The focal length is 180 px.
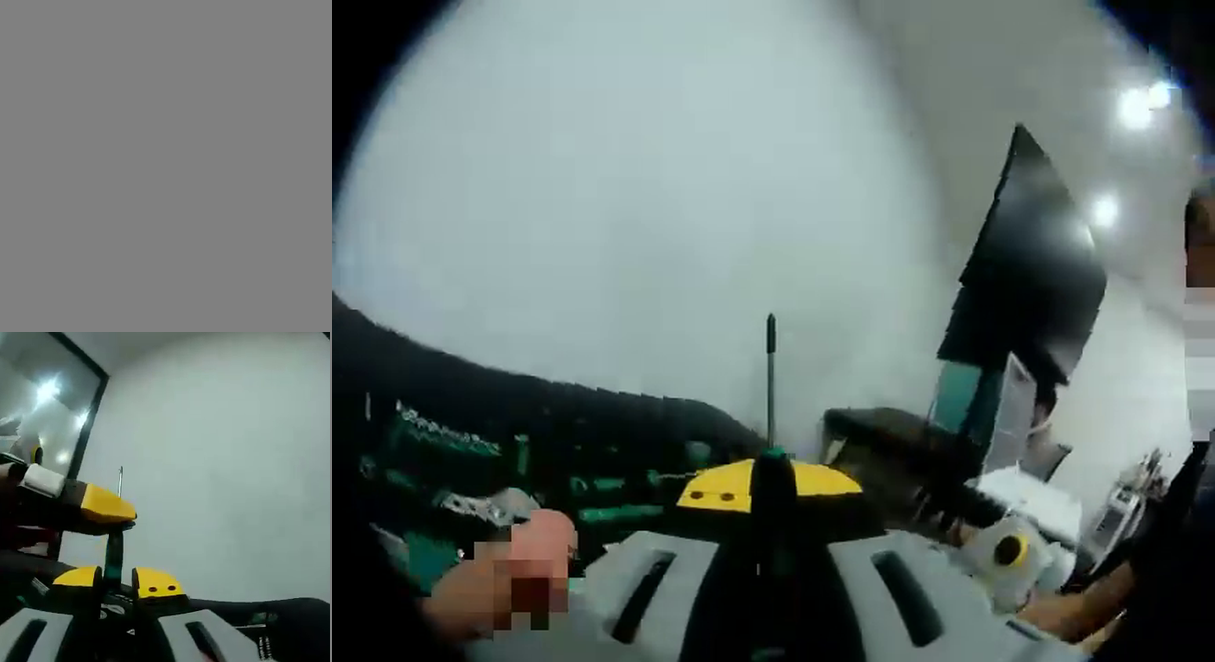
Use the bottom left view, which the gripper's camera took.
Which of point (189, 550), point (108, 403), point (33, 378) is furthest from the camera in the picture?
point (108, 403)

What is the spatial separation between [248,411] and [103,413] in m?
0.96

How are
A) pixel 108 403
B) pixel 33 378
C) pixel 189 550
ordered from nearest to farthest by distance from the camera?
1. pixel 189 550
2. pixel 33 378
3. pixel 108 403

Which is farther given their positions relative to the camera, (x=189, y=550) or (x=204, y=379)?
(x=204, y=379)

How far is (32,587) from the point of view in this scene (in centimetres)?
24.8

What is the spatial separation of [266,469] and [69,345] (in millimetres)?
1621

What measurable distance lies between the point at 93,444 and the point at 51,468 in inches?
12.37

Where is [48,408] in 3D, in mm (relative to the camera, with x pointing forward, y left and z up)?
(867, 696, 557)

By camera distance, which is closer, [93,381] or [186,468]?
[186,468]

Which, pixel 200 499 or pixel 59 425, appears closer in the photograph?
pixel 200 499

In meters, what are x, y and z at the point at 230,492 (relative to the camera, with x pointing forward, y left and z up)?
(0.643, -0.245, 0.014)

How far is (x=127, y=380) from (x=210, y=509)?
1.13 m

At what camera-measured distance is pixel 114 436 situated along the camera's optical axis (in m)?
1.01

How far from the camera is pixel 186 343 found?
103.3cm

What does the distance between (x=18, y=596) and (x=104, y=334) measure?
1688mm

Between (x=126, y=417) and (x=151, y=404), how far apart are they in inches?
7.03

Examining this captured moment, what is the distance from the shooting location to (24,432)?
0.452 ft

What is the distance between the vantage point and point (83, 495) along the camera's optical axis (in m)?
0.12

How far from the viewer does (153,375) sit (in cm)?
104.4

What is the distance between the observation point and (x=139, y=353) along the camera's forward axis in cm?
119.8

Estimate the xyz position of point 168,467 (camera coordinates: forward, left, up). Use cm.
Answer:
(78.8, -1.5, 12.8)

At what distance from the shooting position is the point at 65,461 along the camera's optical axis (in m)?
1.01

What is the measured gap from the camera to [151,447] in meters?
0.86
